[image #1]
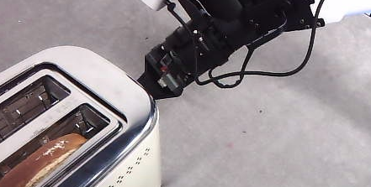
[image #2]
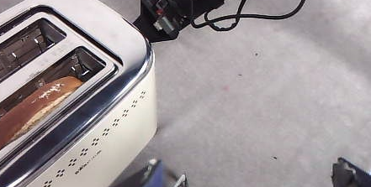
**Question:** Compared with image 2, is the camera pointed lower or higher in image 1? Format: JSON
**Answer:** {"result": "higher"}

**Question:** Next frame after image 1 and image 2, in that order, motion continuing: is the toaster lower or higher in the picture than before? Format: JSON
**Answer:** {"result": "higher"}

